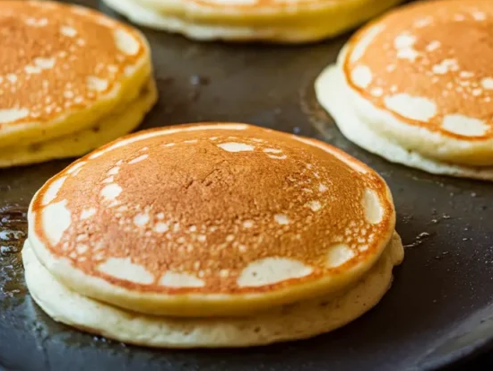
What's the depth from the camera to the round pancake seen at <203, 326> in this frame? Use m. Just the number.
0.432
